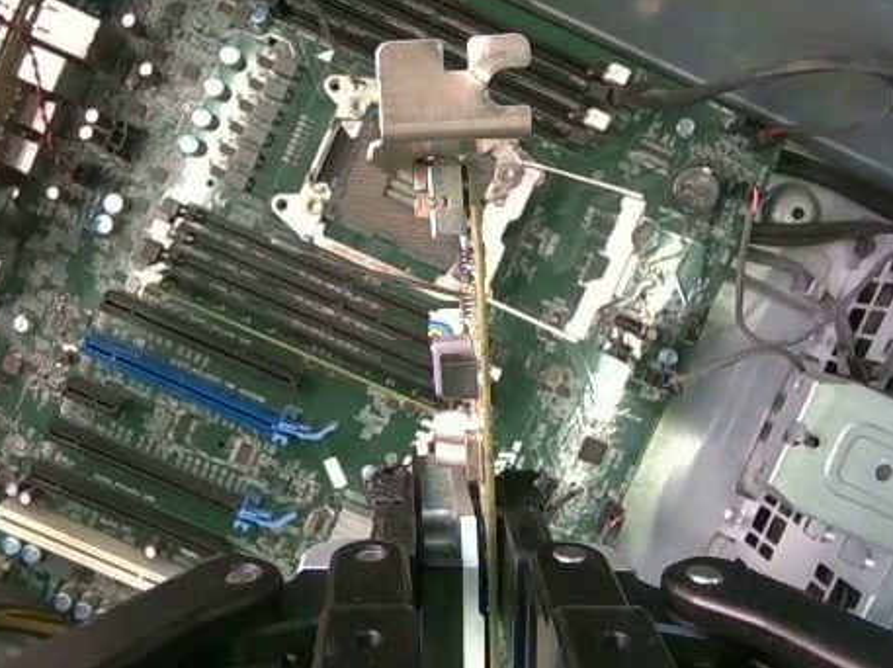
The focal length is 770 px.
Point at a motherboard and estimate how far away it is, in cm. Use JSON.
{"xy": [198, 379], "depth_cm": 33.3}
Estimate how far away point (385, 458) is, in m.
0.338
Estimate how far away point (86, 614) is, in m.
0.329
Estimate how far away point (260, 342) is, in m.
0.332
